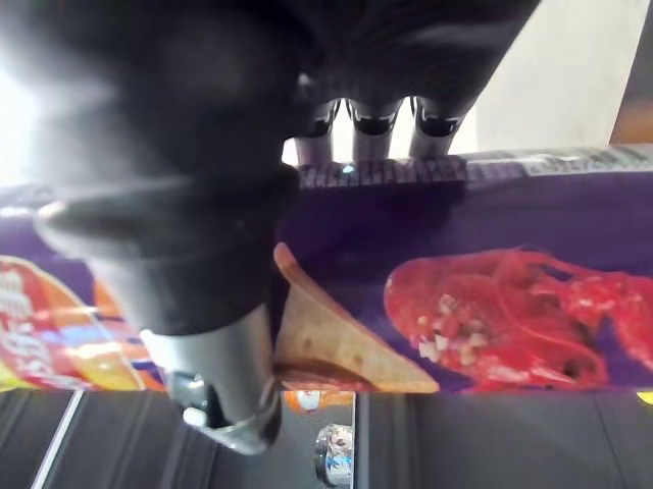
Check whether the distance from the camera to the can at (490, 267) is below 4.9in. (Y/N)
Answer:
Y
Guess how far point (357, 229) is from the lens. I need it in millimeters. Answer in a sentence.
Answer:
Relative to the camera, point (357, 229) sits at a depth of 79mm.
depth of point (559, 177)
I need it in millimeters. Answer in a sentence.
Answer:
Point (559, 177) appears at a camera distance of 76mm.
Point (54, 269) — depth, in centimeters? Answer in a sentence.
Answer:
Point (54, 269) is at a depth of 8.3cm.
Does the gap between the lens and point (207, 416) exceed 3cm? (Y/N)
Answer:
Y
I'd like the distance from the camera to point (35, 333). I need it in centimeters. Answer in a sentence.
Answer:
The z-distance from the camera to point (35, 333) is 9.0cm.
